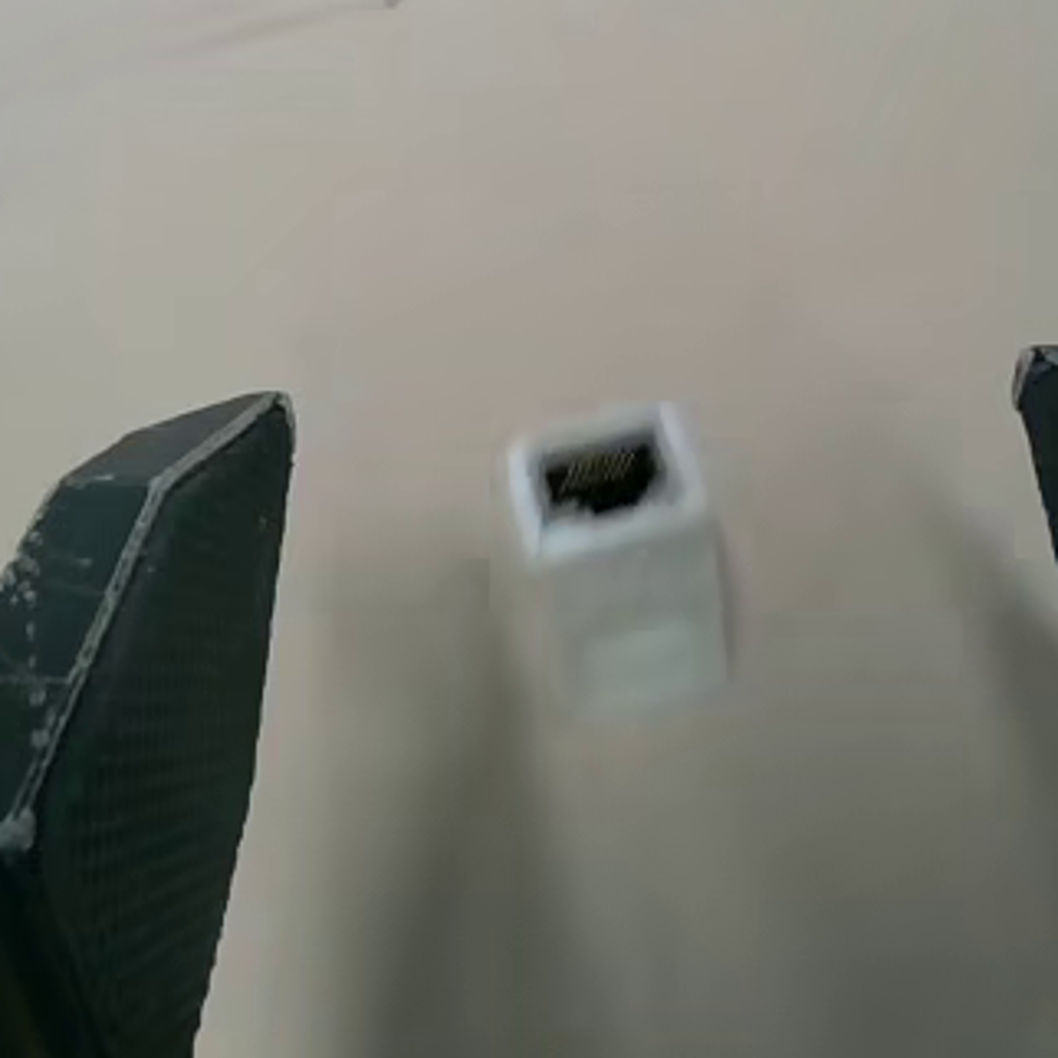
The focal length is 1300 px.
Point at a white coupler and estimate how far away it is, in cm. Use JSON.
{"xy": [616, 550], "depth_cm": 12.1}
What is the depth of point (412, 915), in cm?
11.9
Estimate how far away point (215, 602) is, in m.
0.08
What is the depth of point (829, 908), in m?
0.11
